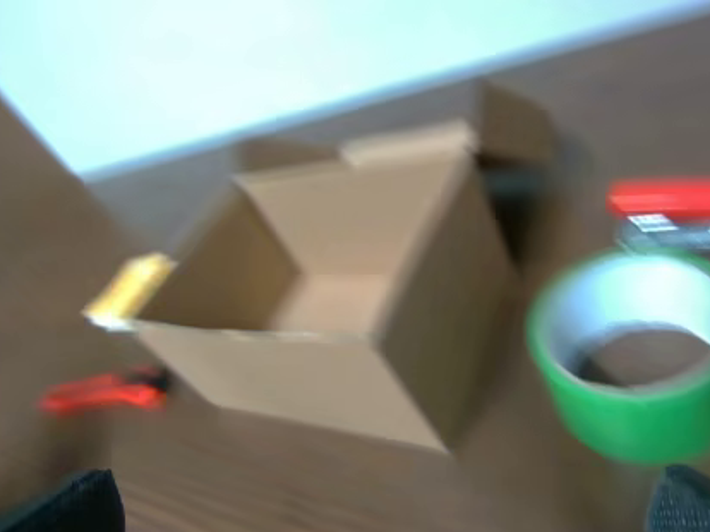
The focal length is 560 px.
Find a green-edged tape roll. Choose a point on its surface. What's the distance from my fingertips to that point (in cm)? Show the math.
Where the fingertips would meet: at (379, 510), depth ≈ 9.5 cm
Green-edged tape roll: at (654, 423), depth ≈ 22.5 cm
Forward = object depth - fingertip depth = 22.5 - 9.5 = 13.0 cm
Right of the fingertips ≈ 11.1 cm
Down from the fingertips ≈ 1.3 cm
Distance = √(forward² + right² + down²) = √(13.0² + 11.1² + 1.3²) = 17.1 cm
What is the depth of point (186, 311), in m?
0.37
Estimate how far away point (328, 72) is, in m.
0.67
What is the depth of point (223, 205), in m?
0.39
